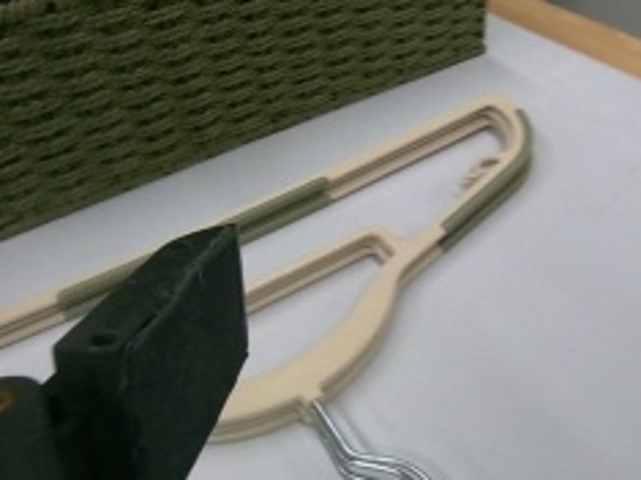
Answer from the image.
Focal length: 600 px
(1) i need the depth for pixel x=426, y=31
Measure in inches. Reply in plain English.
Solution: From where the picture was taken, pixel x=426, y=31 is about 16.6in away.
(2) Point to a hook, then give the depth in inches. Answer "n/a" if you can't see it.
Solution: x=383, y=473, 9.0in
